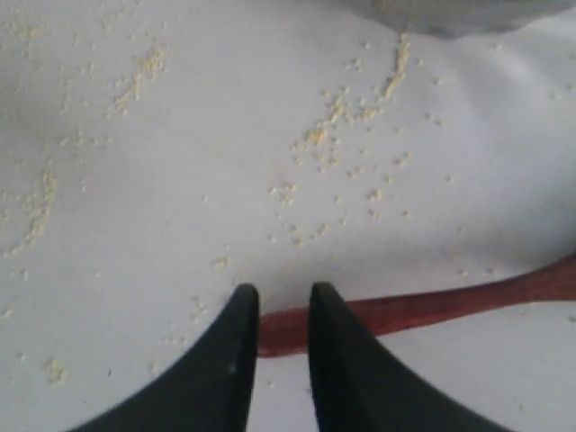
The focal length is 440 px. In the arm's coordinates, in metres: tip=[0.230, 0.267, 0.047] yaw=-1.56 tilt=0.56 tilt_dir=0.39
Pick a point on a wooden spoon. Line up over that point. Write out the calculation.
Wooden spoon: at (384, 315)
Spot straight below the gripper: (313, 301)
Error right in the picture ≈ 0.027 m
Error up in the picture ≈ -0.004 m
Picture right, in the arm's axes = (cos(yaw), sin(yaw)) = (cos(-1.56), sin(-1.56)) = (0.011, -1.000)
Picture up, in the arm's axes = (-sin(yaw), cos(yaw)) = (1.000, 0.011)
Move = error right · picture right + error up · picture up = 0.027 · (0.011, -1.000) + (-0.004) · (1.000, 0.011) = (-0.004, -0.027) m
New position = tip + move = (0.230, 0.267) + (-0.004, -0.027) = (0.226, 0.240) m
Length of the move = √((-0.004)² + (-0.027)²) = 0.027 m
Lined up to begin with (within 0.02 m)? 0.027 ≥ 0.02, so no
